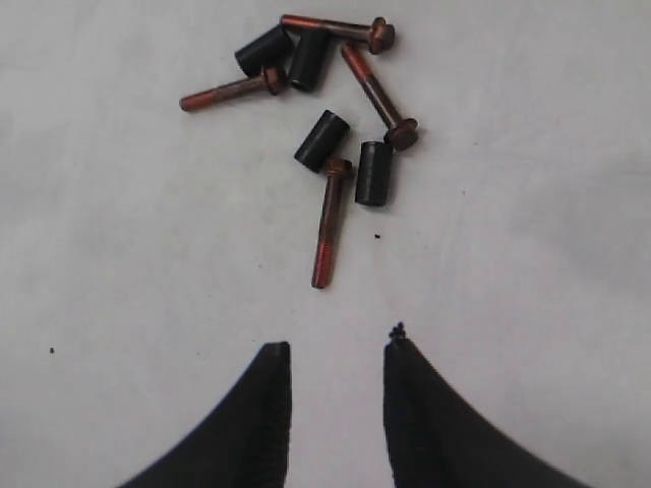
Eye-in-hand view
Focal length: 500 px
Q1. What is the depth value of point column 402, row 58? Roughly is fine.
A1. It's 11in away.

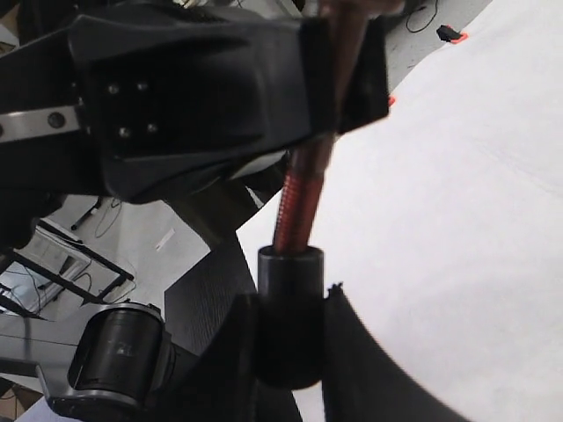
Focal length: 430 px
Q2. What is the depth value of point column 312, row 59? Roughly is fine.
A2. It's 3in away.

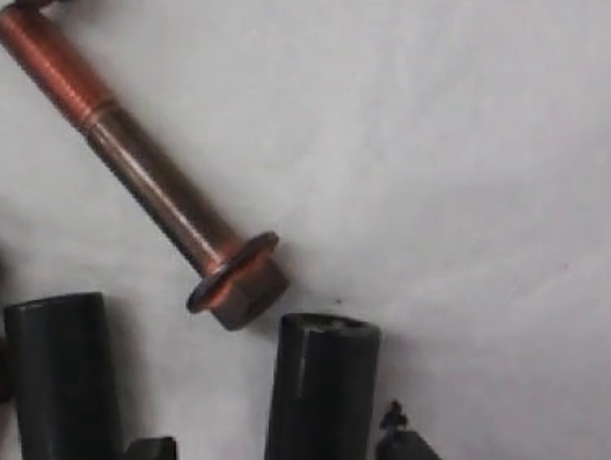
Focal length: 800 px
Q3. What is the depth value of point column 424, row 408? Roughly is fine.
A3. It's 6in away.

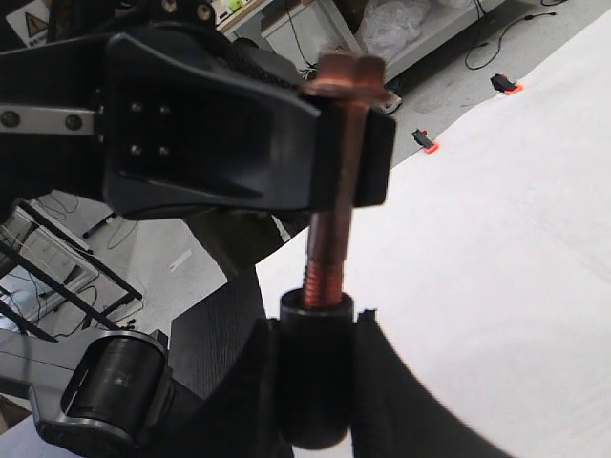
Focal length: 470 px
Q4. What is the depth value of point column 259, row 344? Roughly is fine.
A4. It's 4in away.

